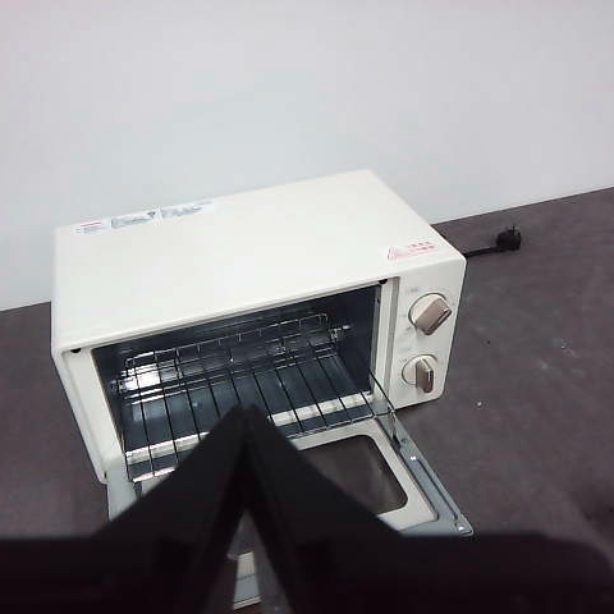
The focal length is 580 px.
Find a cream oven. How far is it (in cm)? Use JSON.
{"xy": [152, 348], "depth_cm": 68.2}
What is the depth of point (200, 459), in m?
0.10
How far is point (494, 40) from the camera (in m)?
0.80
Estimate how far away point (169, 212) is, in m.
0.61
